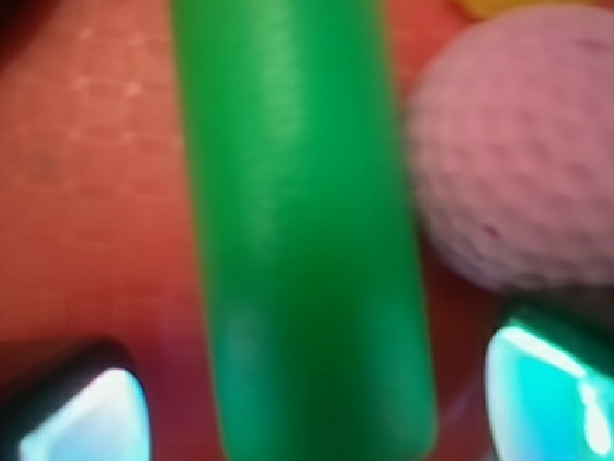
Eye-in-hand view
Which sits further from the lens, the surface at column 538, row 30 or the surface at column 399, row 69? the surface at column 399, row 69
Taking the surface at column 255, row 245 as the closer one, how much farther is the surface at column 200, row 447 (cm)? 2.6 cm
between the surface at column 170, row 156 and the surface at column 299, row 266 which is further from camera the surface at column 170, row 156
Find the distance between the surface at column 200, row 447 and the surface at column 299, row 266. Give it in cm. 4.5 cm
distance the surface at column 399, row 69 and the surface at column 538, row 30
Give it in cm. 3.3 cm
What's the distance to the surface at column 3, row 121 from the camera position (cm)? 7.3 cm
